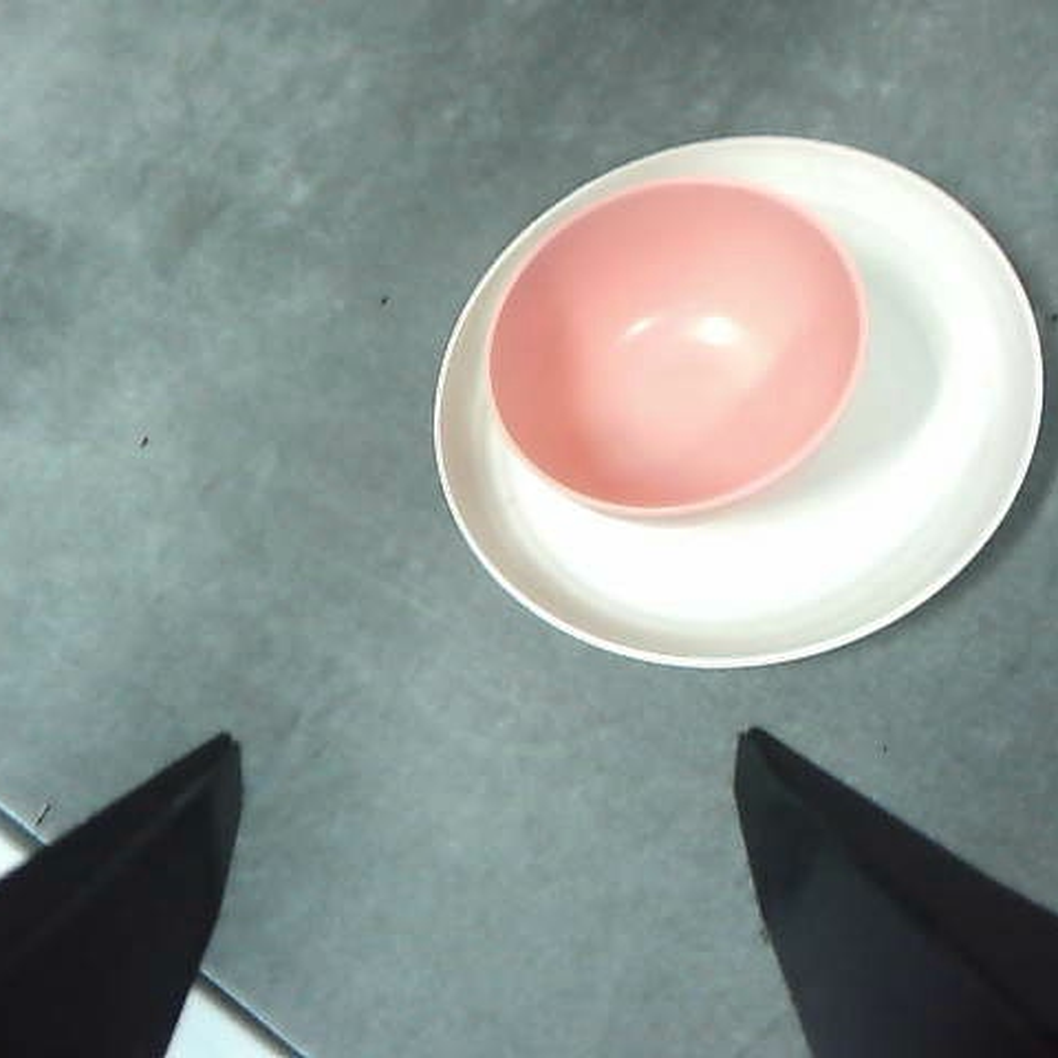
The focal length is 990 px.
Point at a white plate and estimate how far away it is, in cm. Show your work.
Pixel: (799, 571)
Opposite edges: (434, 436), (1039, 369)
Size in pixels = √((1039 − 434)² + (436 − 369)²) = 609 px
True size ≈ 20.3 cm
Depth = focal length × true size / size in pixels = 990 × 20.3 / 609 = 33.0 cm
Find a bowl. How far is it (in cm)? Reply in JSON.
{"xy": [675, 353], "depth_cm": 38.0}
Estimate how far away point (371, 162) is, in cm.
46.0
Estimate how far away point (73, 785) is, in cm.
38.5
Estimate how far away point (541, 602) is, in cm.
34.2
